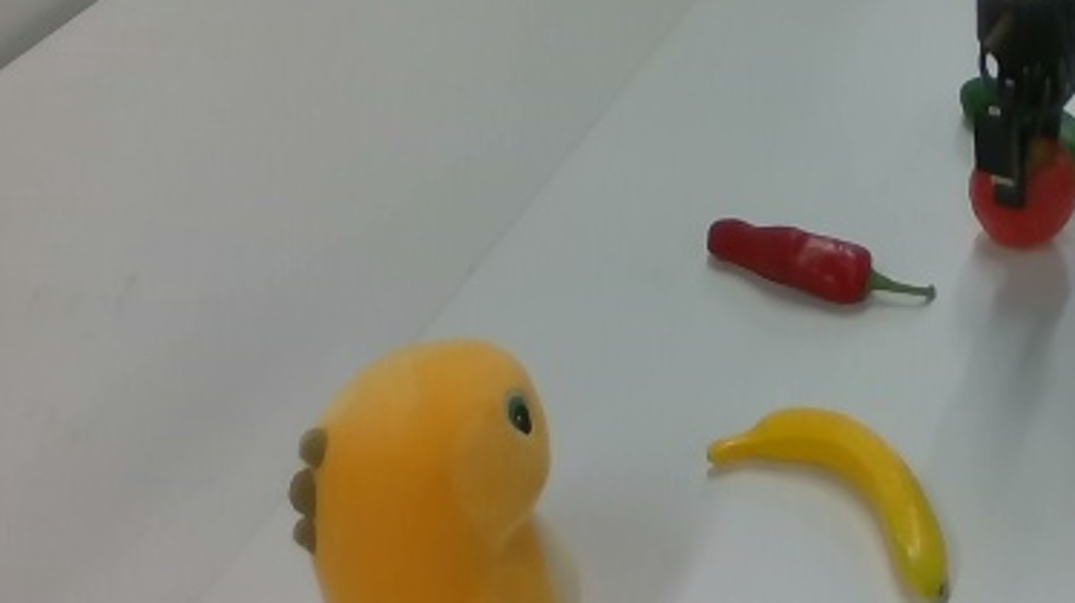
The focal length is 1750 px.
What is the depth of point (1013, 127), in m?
1.17
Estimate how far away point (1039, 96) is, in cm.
119.2
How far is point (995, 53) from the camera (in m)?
1.17
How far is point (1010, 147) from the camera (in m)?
1.18
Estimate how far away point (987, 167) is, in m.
1.20
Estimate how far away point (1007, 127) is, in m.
1.16
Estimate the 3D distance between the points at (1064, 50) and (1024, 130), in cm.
6.8
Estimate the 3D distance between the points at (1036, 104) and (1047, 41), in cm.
5.8
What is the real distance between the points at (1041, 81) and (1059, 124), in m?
0.09
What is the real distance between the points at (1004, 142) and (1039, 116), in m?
0.04
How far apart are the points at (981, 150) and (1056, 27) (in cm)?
9.9
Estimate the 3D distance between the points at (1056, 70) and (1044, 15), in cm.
8.4
